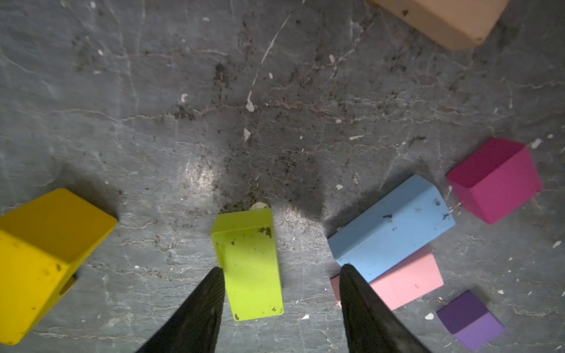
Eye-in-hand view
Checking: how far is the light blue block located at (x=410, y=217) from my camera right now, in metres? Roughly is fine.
0.10 m.
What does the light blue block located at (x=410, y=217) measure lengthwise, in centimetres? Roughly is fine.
6 cm.
